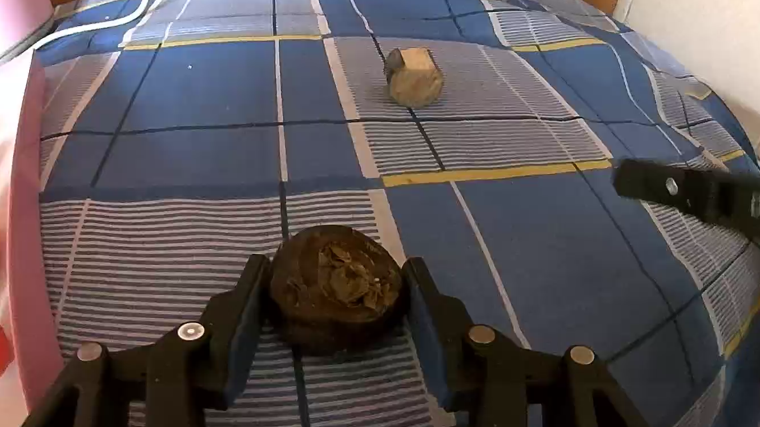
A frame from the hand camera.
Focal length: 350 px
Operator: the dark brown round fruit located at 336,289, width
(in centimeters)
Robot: Something like 3.9 centimeters.
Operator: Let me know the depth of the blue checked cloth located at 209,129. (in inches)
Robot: It's 6.8 inches away.
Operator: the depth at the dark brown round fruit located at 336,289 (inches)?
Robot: Somewhere near 3.7 inches.
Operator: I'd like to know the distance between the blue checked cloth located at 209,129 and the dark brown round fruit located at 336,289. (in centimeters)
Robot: Estimated: 11.6 centimeters.
